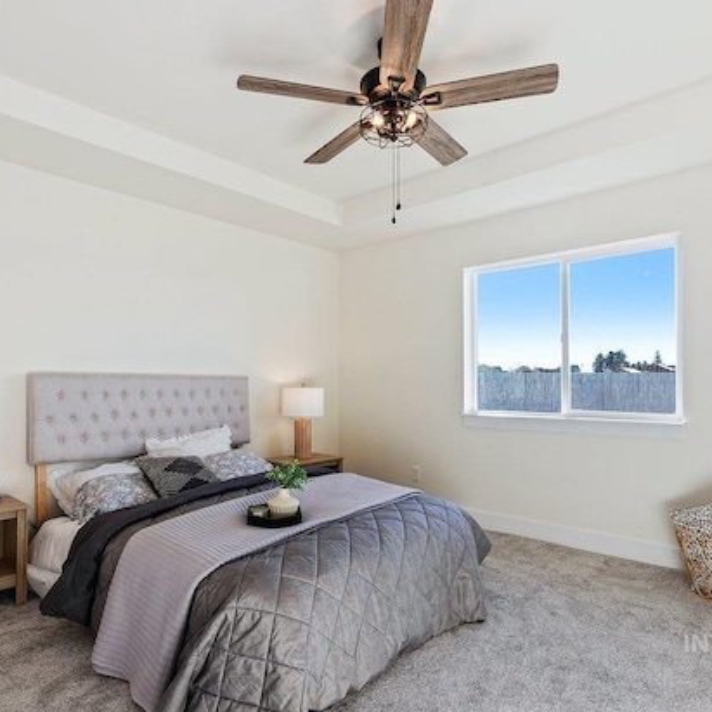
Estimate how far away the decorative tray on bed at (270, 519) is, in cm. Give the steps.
Edges: (246, 513), (302, 520)
True size: about 25.9 cm
Apparent size = sqrt((302 - 246)^2 + (520 - 513)^2) = 56 px
Focal length: about 530 px
Distance from the camera = focal length * true size / apparent size = 530 * 25.9 / 56 = 245.1 cm
